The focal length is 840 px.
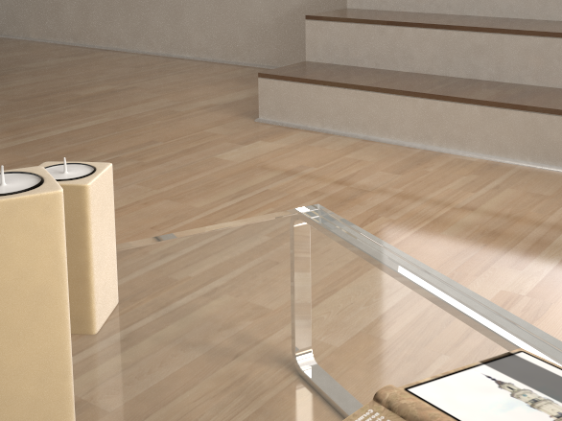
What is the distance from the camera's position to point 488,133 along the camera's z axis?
2117mm

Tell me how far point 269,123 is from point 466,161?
66cm

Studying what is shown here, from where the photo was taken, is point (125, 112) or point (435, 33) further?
point (125, 112)

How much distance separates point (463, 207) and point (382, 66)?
848 millimetres

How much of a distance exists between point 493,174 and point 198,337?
1395 mm

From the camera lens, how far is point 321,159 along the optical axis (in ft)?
7.09

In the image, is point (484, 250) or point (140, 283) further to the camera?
point (484, 250)

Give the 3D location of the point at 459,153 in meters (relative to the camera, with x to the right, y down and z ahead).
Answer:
(0.46, -0.14, 2.17)

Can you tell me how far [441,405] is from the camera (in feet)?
1.86

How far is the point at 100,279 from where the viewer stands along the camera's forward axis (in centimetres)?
77

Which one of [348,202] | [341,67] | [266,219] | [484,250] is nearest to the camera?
[266,219]

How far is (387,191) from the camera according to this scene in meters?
1.91

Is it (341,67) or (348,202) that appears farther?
(341,67)

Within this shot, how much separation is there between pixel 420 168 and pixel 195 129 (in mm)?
728

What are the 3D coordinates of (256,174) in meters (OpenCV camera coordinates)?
(-0.06, -0.09, 2.06)

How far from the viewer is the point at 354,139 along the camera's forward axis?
7.68 feet

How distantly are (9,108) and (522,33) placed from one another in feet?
5.44

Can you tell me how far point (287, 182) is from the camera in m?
1.99

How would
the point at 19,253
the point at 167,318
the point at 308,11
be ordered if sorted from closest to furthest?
1. the point at 19,253
2. the point at 167,318
3. the point at 308,11

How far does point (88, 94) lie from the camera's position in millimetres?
2987

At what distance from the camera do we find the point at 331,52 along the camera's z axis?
2631mm

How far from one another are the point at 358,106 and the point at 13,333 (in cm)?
183

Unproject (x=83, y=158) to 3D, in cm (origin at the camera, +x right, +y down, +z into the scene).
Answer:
(-51, -13, 221)
